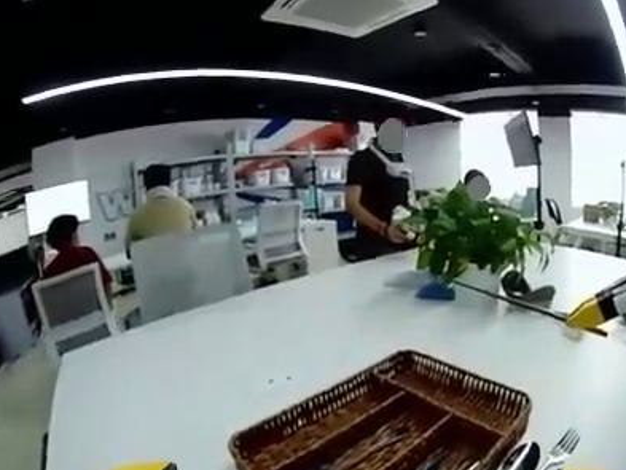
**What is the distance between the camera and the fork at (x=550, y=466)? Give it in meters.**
0.26 metres

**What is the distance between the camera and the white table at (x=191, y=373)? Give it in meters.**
0.61 metres

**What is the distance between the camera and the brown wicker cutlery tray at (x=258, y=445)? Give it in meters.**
0.38 metres

